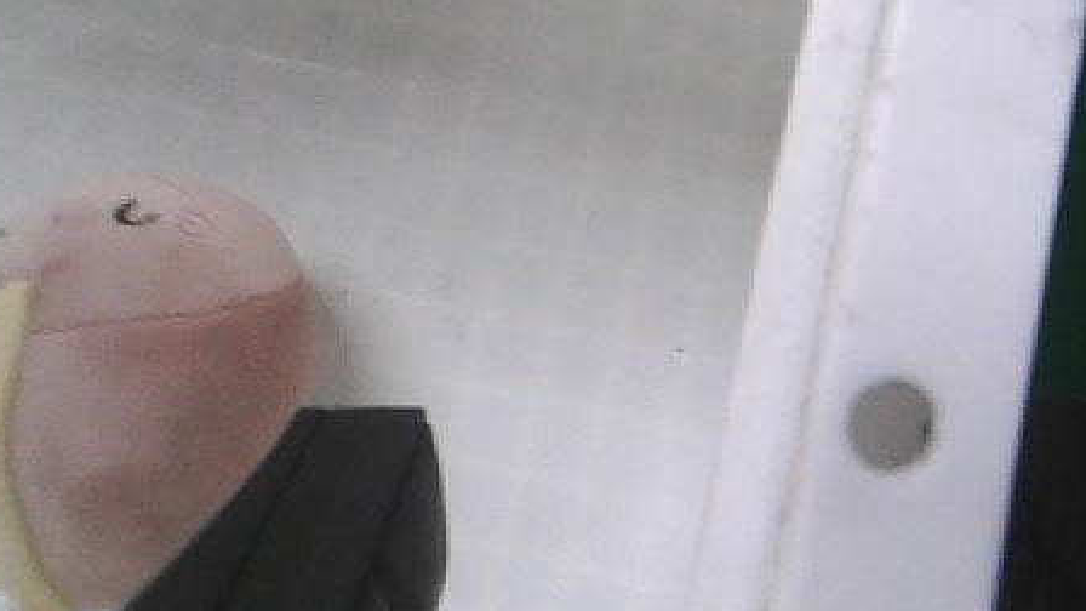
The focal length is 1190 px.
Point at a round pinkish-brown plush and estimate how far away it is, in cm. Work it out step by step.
Location: (173, 313)
Opposite edges: (8, 451), (297, 260)
Span in pixels = sqrt((297 - 8)^2 + (451 - 260)^2) = 346 px
Physical span: about 7.2 cm
Depth = focal length * physical span / span in pixels = 1190 * 7.2 / 346 = 24.8 cm
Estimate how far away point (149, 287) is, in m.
0.235
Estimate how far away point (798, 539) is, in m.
0.080
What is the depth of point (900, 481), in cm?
8.2
